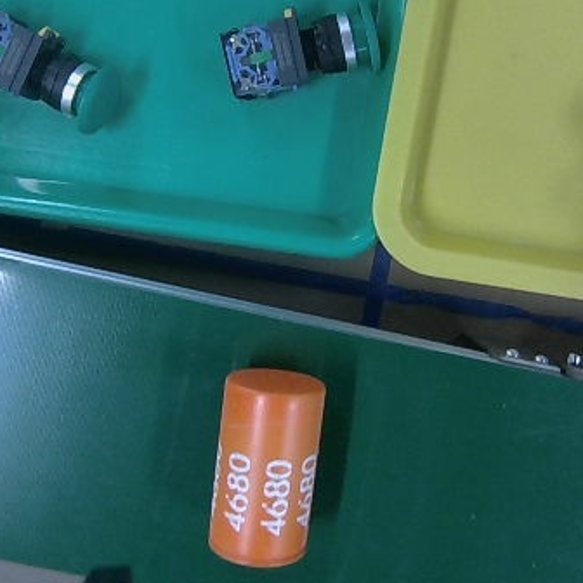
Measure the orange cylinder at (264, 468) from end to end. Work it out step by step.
Real size ≈ 8.9 cm
Opposite edges: (253, 566), (277, 370)
Apparent size = √((277 - 253)² + (566 - 370)²) = 197 px
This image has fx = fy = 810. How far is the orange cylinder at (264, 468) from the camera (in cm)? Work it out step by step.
Distance = focal length × real size / apparent size = 810 × 8.9 / 197 = 36.6 cm
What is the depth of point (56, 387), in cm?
38.4
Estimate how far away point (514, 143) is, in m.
0.443
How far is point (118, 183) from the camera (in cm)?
44.0
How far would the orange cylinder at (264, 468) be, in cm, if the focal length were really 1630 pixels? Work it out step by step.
Distance = focal length × real size / apparent size = 1630 × 8.9 / 197 = 73.6 cm
